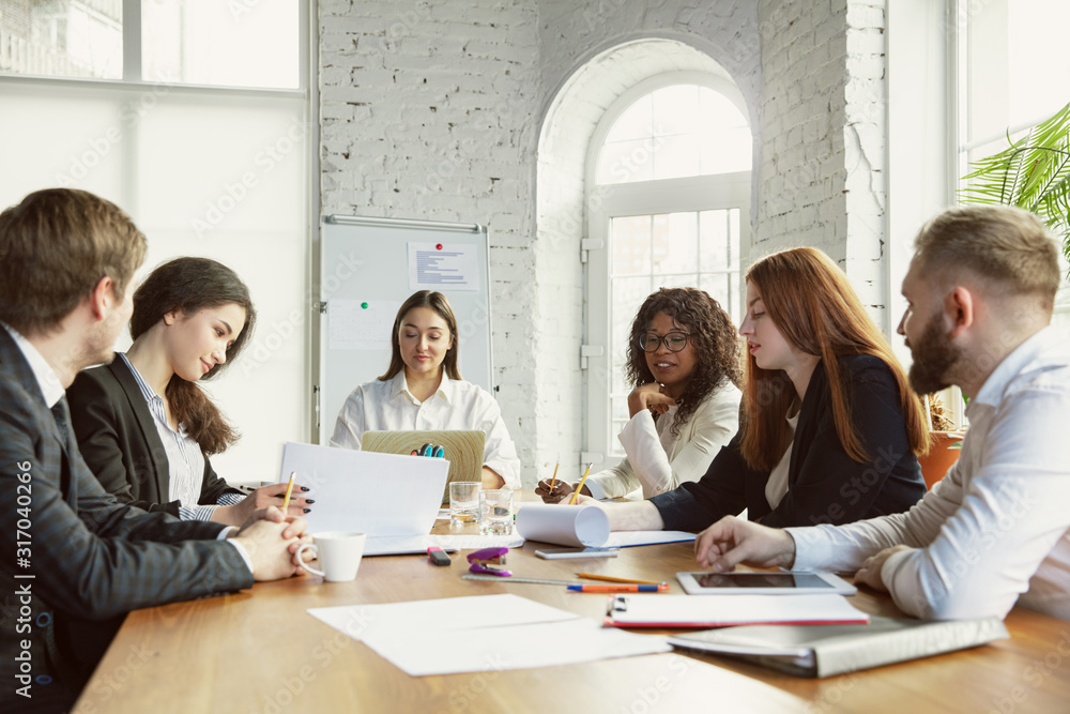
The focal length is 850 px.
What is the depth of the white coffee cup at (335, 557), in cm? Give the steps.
Edges: (296, 556), (362, 556)
Actual span ≈ 9.9 cm
Apparent span = 362 - 296 = 66 px
Depth = focal length × actual span / apparent span = 850 × 9.9 / 66 = 127.5 cm
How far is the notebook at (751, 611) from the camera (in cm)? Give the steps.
Edges: (605, 616), (868, 615)
Actual span ≈ 32.1 cm
Apparent span = √((868 - 605)² + (616 - 615)²) = 263 px
Depth = focal length × actual span / apparent span = 850 × 32.1 / 263 = 103.7 cm
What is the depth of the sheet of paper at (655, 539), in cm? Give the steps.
Edges: (607, 540), (696, 534)
Actual span ≈ 17.4 cm
Apparent span = √((696 - 607)² + (540 - 534)²) = 89 px
Depth = focal length × actual span / apparent span = 850 × 17.4 / 89 = 166.2 cm
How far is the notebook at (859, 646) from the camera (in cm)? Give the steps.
Edges: (676, 646), (1001, 622)
Actual span ≈ 33.9 cm
Apparent span = √((1001 - 676)² + (646 - 622)²) = 326 px
Depth = focal length × actual span / apparent span = 850 × 33.9 / 326 = 88.4 cm
